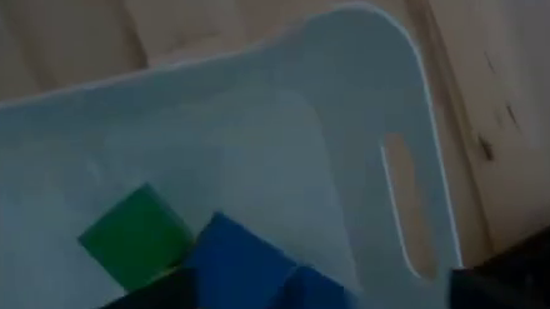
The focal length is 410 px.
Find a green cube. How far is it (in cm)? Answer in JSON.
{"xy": [138, 234], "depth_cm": 15.8}
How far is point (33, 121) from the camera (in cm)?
17.3
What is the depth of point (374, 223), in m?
0.214
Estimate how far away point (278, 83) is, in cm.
19.6
